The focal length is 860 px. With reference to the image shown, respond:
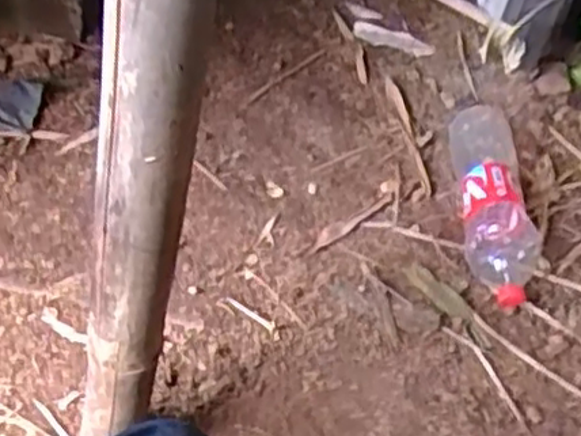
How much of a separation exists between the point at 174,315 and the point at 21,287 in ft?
0.630

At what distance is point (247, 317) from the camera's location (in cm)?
107.3

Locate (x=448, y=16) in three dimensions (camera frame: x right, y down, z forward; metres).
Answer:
(0.264, -0.337, 1.544)

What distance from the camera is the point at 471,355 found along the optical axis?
107.6cm

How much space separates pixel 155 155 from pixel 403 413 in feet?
1.887

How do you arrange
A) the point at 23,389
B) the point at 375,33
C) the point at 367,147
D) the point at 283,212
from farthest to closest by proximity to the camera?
the point at 375,33 > the point at 367,147 > the point at 283,212 > the point at 23,389

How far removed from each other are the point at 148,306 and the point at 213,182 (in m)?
0.565

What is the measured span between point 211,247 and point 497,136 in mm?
443

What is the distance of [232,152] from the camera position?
4.162ft

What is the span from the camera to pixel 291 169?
126.5 centimetres

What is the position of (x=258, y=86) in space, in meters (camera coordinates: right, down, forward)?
(-0.051, -0.201, 1.360)

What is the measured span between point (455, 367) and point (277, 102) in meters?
0.510

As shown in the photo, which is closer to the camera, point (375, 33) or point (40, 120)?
point (40, 120)

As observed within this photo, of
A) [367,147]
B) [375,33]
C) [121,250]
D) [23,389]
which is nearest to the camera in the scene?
[121,250]

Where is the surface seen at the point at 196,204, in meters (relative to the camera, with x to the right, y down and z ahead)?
(-0.129, -0.018, 1.181)

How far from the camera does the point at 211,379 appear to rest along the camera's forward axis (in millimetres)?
982

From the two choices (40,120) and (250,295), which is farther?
(40,120)

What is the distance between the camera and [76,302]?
40.31 inches

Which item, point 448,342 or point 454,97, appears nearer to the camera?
point 448,342

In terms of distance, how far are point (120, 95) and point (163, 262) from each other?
15.3 cm

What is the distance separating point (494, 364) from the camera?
1.078m

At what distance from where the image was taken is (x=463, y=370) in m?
1.064

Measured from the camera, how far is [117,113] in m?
0.530
